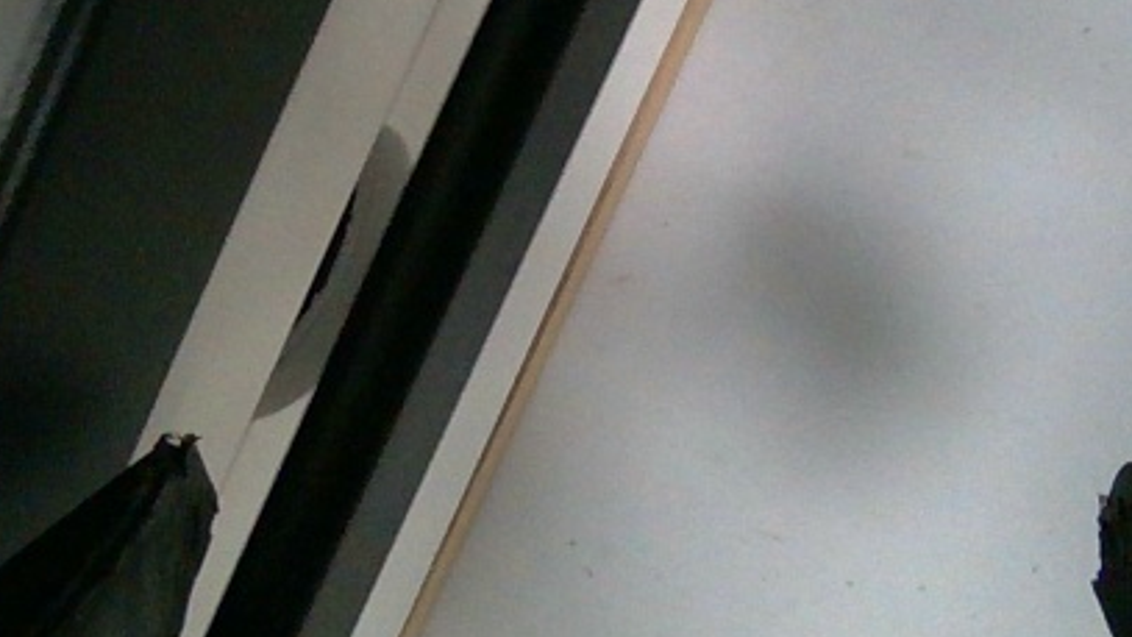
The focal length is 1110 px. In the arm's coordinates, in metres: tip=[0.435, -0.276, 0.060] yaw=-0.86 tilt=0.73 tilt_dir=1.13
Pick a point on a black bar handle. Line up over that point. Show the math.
Black bar handle: at (468, 235)
Going straight down, the gripper lands at: (795, 411)
Gap right in the picture ≈ -0.005 m
Gap up in the picture ≈ 0.017 m
Picture right, in the arm's axes = (cos(yaw), sin(yaw)) = (cos(-0.86), sin(-0.86)) = (0.652, -0.758)
Picture up, in the arm's axes = (-sin(yaw), cos(yaw)) = (0.758, 0.652)
Move = gap right × picture right + gap up × picture up = -0.005 × (0.652, -0.758) + 0.017 × (0.758, 0.652) = (0.010, 0.015) m
Target = tip + move = (0.435, -0.276) + (0.010, 0.015) = (0.445, -0.261) m
Length of the move = √(0.010² + 0.015²) = 0.018 m
Lined up already (within 0.02 m)? 0.018 < 0.02, so yes
